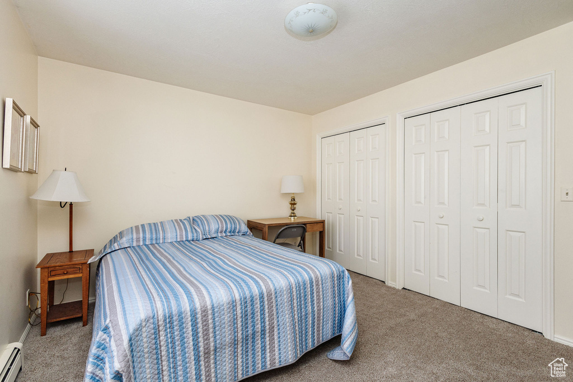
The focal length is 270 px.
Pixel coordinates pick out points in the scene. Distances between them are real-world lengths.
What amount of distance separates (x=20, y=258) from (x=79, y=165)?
1.03 meters

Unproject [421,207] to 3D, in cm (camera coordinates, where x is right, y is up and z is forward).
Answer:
(149, -18, 302)

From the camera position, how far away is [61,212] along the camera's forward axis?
8.71 ft

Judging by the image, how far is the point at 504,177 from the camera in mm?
2377

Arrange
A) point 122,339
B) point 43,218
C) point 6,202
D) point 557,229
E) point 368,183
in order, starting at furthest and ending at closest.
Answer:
point 368,183 → point 43,218 → point 557,229 → point 6,202 → point 122,339

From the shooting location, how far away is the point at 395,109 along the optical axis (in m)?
3.22

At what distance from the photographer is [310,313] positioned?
5.80 ft

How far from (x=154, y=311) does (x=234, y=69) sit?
235 centimetres

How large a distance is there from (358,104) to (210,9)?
2.33 meters

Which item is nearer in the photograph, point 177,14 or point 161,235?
point 177,14

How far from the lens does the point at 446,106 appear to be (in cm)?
277

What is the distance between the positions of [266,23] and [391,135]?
6.41 feet

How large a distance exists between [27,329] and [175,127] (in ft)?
7.43

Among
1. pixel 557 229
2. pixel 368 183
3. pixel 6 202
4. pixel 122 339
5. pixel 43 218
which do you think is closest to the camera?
pixel 122 339

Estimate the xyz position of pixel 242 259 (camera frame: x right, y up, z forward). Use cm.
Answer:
(-34, -52, 210)

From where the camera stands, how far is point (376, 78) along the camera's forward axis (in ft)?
9.84

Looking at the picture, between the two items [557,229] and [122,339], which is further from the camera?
[557,229]

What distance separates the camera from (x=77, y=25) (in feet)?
6.80

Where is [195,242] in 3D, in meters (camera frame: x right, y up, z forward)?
(-0.91, -0.52, 2.75)

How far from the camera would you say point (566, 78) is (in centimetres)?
203

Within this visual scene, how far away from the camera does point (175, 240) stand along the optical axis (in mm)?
2768

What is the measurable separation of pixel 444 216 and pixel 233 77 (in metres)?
2.67

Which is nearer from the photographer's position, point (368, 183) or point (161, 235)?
point (161, 235)
